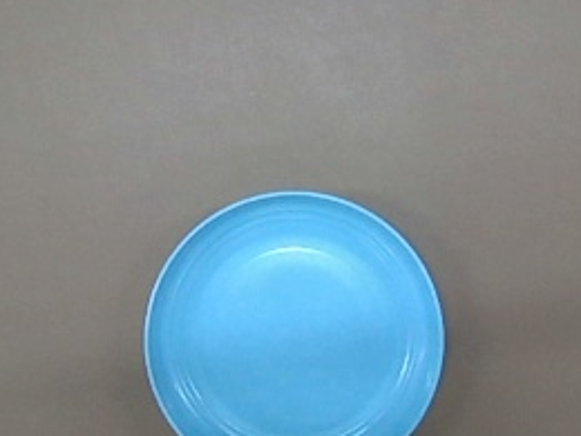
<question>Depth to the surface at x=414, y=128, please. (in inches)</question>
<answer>About 23 in.</answer>
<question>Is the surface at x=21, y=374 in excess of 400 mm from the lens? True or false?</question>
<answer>True.</answer>
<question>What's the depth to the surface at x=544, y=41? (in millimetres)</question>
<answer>About 585 mm.</answer>
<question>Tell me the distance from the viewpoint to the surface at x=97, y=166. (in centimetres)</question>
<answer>About 60 cm.</answer>
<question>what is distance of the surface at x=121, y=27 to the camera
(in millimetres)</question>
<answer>About 592 mm.</answer>
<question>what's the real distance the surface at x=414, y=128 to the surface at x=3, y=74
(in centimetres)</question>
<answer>About 29 cm.</answer>
